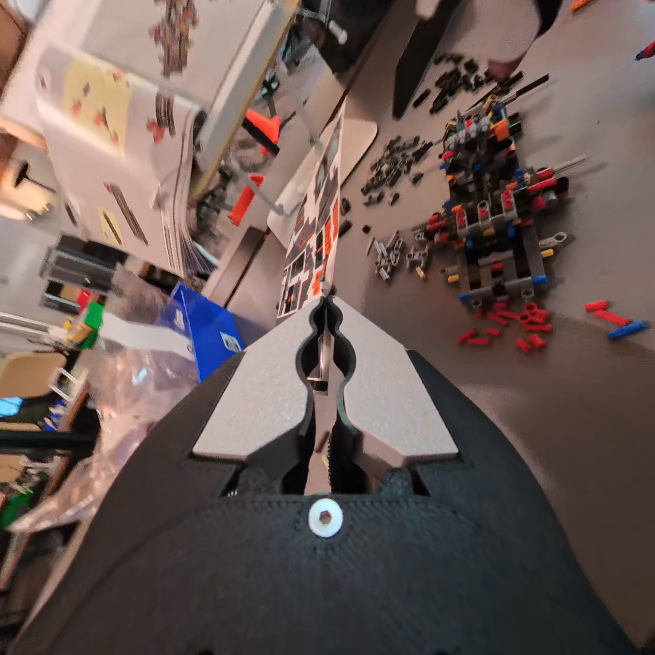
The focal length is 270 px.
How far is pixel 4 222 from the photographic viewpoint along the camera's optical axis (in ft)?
15.99

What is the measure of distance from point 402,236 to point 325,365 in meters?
0.22

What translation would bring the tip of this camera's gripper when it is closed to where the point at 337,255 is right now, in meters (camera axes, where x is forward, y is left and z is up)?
(0.220, -0.013, 0.082)

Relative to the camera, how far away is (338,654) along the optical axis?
1.42 inches

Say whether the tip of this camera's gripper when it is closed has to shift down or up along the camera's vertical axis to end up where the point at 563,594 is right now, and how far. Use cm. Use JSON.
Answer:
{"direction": "down", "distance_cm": 5.8}

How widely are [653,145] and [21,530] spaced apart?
2.123 ft

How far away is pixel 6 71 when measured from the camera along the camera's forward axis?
15.663ft

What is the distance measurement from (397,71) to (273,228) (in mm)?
397

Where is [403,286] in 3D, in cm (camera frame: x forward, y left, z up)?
(28.1, -7.8, 4.2)

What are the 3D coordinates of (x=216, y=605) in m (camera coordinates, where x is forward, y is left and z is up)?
(0.040, 0.016, -0.040)

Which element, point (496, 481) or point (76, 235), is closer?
point (496, 481)

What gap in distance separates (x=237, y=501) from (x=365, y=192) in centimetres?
38.6

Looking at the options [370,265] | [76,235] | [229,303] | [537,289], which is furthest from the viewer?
[229,303]

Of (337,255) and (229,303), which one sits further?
(229,303)

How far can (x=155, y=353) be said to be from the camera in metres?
0.31

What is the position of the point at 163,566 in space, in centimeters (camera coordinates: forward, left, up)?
(4.3, 2.6, -3.8)

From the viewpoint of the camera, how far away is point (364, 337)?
0.10m

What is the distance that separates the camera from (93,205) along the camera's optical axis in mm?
381

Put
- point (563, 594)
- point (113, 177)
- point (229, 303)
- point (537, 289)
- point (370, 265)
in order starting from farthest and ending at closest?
point (229, 303)
point (113, 177)
point (370, 265)
point (537, 289)
point (563, 594)

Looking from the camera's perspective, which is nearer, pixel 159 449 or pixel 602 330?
pixel 159 449

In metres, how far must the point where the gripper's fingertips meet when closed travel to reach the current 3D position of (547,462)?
0.17

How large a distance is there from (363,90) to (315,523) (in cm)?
60.9

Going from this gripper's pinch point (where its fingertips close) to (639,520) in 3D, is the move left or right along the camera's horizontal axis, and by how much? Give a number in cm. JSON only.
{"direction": "right", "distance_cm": 15.5}

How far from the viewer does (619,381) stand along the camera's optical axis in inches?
6.19

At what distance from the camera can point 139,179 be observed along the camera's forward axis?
0.34m

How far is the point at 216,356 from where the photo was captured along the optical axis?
36.0 centimetres
